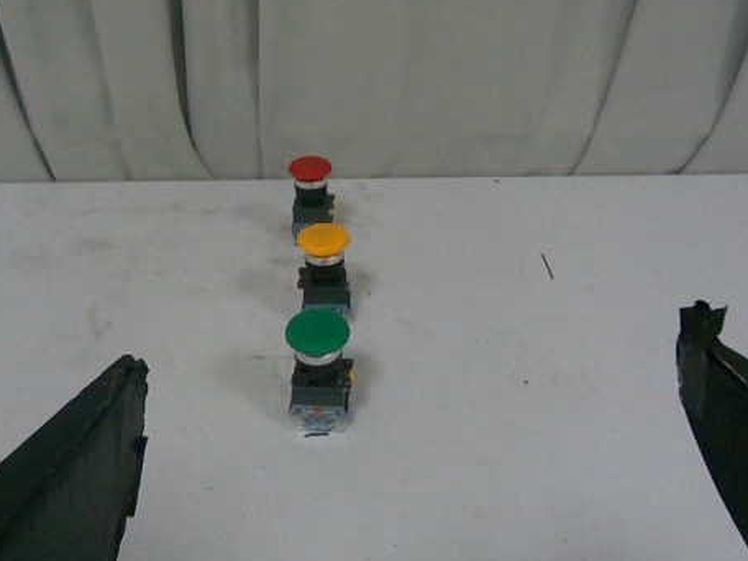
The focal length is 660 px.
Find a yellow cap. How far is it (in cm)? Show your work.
Position in the image: (322, 240)
Edge pixels: (297, 241), (350, 241)
Size in the image = 350 − 297 = 53 px
Actual size ≈ 3.7 cm
Distance from the camera = focal length × actual size ÷ size in the image = 660 × 3.7 ÷ 53 = 46.1 cm
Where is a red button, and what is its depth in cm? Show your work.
Position in the image: (307, 169)
Edge pixels: (289, 169), (332, 169)
Size in the image = 332 − 289 = 43 px
Actual size ≈ 3.7 cm
Distance from the camera = focal length × actual size ÷ size in the image = 660 × 3.7 ÷ 43 = 56.8 cm
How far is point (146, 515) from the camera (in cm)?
36.3
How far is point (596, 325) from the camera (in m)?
0.496
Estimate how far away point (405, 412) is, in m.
0.425
